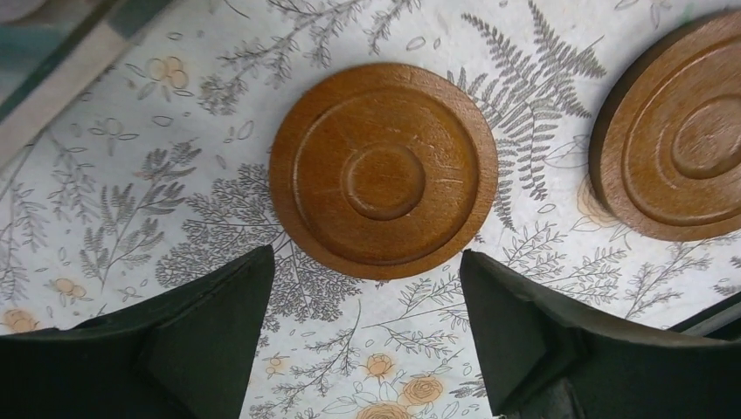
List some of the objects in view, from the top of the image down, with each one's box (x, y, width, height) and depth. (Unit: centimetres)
round wooden coaster: [589, 12, 152, 229]; 17.9 cm
round wooden coaster: [269, 64, 229, 215]; 18.1 cm

